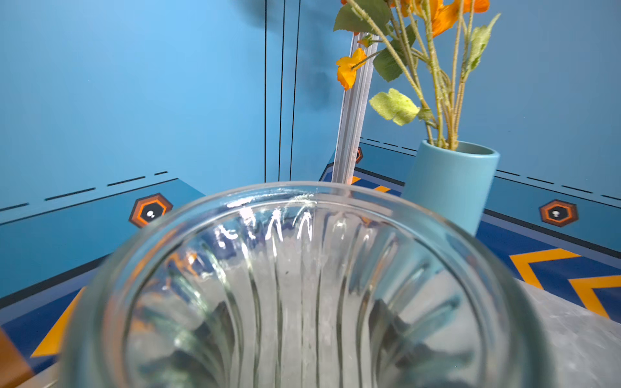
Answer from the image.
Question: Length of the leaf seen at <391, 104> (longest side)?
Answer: 4.6 centimeters

